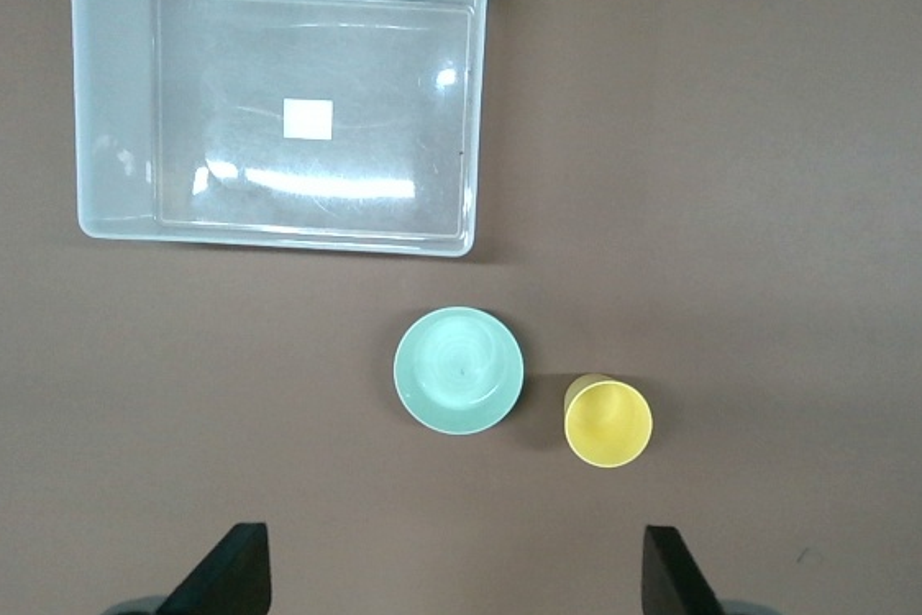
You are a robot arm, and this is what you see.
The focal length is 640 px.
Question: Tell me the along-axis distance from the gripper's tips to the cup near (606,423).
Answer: About 428 millimeters along the axis.

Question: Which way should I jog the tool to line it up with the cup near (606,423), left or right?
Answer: I'm going with right.

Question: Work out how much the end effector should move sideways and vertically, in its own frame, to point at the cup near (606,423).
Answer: You'd move 113 millimeters right and 70 millimeters down.

